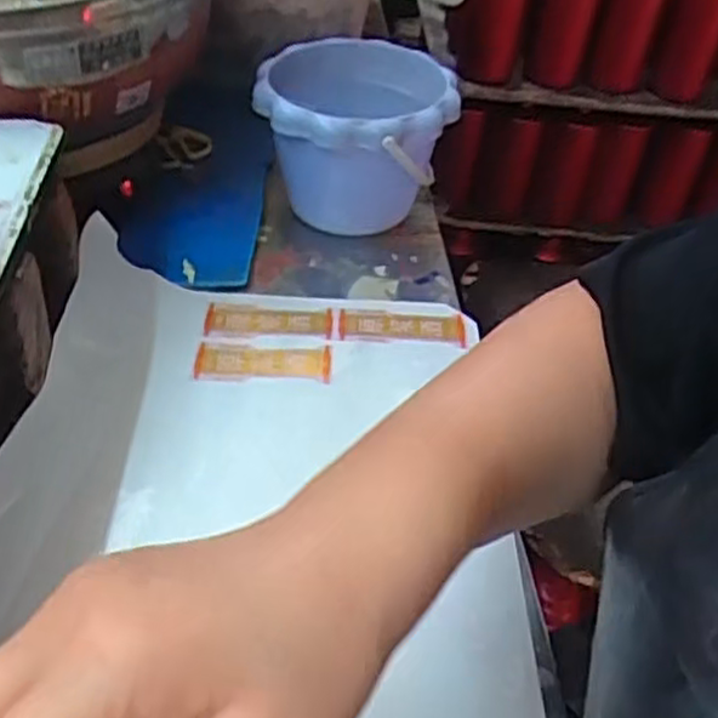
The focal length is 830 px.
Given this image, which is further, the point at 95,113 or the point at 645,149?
the point at 645,149

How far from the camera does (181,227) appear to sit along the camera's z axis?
64.7cm

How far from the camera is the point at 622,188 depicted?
4.713ft

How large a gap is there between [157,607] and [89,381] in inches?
13.24

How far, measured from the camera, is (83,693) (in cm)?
17.9

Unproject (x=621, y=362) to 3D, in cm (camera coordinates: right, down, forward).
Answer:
(10.9, 0.2, 34.8)

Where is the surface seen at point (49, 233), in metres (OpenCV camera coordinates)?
(-0.178, -0.072, 0.475)

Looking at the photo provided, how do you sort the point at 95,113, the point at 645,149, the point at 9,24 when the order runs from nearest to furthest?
the point at 9,24, the point at 95,113, the point at 645,149

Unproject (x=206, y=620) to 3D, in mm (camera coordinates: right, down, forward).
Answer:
(-37, 63, 195)

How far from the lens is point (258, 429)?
0.523m

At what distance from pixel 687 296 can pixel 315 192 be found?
1.262 ft

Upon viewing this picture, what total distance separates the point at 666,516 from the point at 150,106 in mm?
451

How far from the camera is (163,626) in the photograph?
190 millimetres

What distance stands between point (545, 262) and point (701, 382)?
3.705ft

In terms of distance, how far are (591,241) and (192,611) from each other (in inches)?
52.53

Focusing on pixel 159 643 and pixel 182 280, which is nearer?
pixel 159 643

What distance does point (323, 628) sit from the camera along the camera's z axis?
0.206 meters

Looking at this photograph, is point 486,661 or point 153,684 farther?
point 486,661

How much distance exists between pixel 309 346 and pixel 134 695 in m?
0.404

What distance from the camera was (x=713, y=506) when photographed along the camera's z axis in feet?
0.831

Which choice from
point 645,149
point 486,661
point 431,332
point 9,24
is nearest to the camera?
point 486,661

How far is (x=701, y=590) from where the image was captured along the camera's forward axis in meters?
0.246

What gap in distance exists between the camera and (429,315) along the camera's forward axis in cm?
61.4
